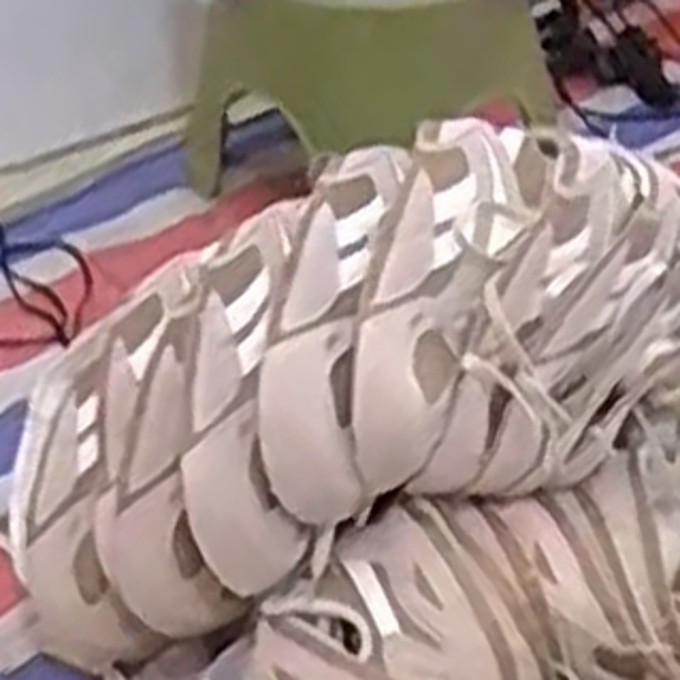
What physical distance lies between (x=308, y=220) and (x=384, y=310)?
2.75 inches

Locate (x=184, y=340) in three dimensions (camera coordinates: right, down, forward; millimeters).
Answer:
(-84, 0, 874)

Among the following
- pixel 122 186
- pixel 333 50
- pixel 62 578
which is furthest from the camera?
pixel 122 186

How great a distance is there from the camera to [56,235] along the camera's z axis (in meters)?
1.58

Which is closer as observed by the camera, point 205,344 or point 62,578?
point 205,344

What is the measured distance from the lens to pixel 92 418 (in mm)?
952

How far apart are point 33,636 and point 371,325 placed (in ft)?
1.34

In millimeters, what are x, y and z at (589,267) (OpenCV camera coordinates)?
(135, -39, 864)

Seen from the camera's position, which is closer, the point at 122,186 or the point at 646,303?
the point at 646,303

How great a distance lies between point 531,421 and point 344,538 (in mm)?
120

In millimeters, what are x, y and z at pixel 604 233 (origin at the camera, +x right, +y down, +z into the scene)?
(144, -58, 867)

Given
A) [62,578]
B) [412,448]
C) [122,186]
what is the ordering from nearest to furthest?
[412,448] < [62,578] < [122,186]

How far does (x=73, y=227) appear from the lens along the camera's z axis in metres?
1.60

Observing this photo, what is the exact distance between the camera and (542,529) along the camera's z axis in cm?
89.4

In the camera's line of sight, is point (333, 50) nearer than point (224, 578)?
No

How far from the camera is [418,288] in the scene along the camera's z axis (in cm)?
82.5

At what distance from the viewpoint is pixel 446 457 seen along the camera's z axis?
83.2 cm

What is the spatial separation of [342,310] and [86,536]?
0.24m

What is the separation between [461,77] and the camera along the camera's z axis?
1.46 metres

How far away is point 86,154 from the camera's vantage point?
1671mm

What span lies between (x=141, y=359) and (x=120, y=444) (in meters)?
0.05

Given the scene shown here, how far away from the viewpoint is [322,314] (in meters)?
0.82

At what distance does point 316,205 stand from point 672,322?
0.734 feet
